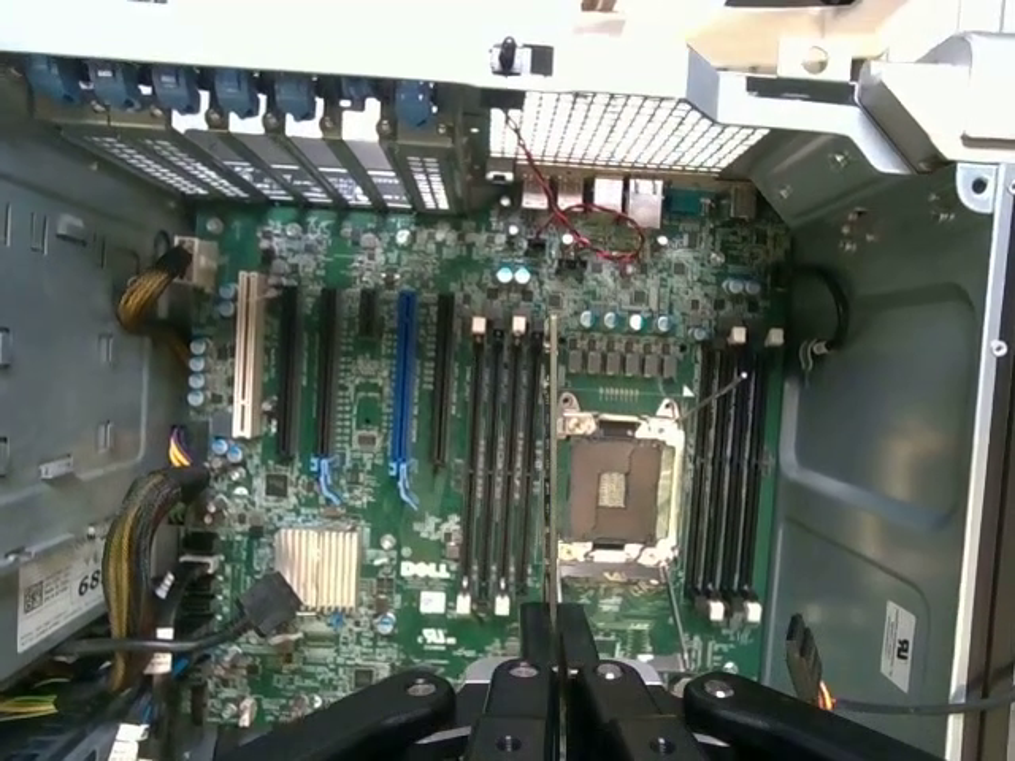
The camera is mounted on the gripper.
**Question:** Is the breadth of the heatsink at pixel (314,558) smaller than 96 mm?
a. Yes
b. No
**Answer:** a

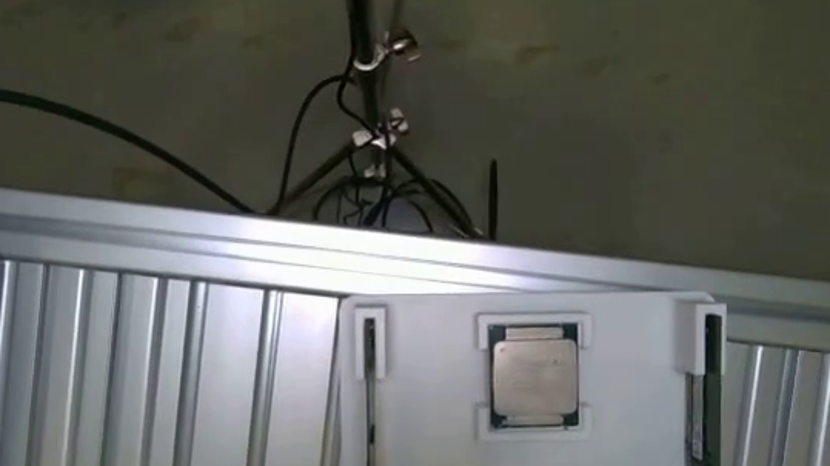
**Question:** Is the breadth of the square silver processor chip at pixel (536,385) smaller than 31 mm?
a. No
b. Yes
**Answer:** a

